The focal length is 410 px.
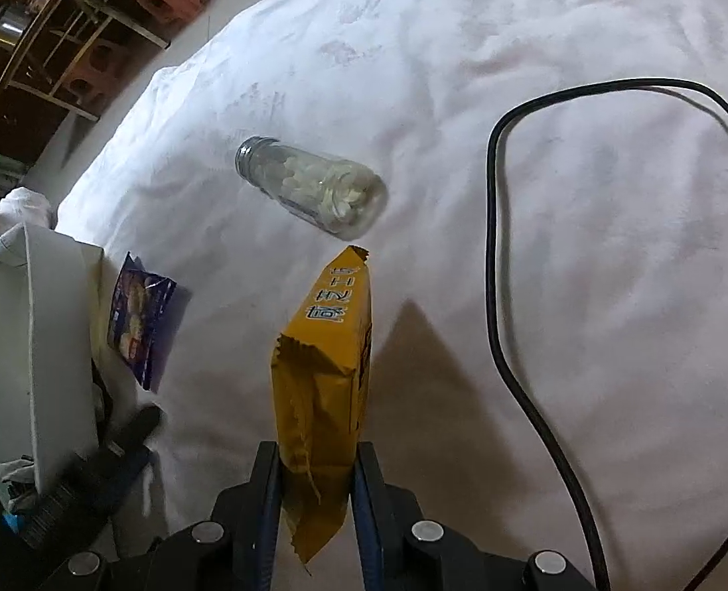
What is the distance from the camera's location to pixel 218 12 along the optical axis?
106.4 cm

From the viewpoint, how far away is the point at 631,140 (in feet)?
0.47

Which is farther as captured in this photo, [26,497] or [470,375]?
[26,497]

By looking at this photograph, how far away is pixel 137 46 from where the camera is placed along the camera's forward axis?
54.36 inches

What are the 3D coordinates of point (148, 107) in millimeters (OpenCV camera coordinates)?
(-221, -212, 365)

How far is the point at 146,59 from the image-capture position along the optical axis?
1.26 metres

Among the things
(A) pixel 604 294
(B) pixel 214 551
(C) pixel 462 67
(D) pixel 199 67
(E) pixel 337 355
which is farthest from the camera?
(D) pixel 199 67

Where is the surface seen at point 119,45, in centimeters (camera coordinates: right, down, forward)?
(-103.9, -119.4, 136.0)

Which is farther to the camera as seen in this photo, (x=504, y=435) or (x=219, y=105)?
(x=219, y=105)

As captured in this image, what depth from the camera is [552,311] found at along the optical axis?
150 mm

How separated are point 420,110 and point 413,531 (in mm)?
190

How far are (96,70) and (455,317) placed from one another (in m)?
1.89

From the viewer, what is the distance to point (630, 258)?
0.453 ft

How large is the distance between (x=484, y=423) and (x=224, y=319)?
0.16 metres

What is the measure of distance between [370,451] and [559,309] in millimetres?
95

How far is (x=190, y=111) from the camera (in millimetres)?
300

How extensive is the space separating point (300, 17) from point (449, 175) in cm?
20.4

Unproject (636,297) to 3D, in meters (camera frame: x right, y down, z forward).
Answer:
(0.106, -0.003, 0.134)

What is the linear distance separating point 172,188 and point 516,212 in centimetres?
24.2

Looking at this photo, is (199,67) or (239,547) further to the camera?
(199,67)

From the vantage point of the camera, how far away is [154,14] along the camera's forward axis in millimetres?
1159

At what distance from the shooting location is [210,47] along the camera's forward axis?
338 mm

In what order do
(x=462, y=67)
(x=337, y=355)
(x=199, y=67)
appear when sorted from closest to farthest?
(x=337, y=355) < (x=462, y=67) < (x=199, y=67)
